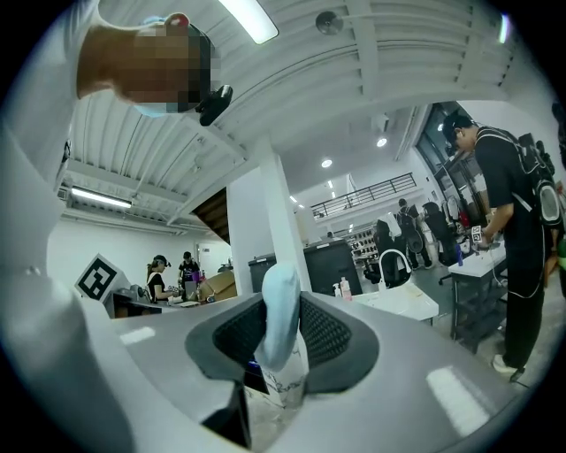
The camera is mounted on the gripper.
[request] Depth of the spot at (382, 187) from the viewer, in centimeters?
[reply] around 532 cm
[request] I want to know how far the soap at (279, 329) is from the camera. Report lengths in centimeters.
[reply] around 8 cm
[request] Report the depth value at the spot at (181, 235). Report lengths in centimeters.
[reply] around 359 cm
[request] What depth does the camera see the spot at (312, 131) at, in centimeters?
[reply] around 142 cm
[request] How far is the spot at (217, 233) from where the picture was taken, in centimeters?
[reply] around 327 cm
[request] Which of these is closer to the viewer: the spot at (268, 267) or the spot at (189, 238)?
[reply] the spot at (268, 267)
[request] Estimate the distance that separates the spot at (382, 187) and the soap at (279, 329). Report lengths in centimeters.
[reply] around 732 cm
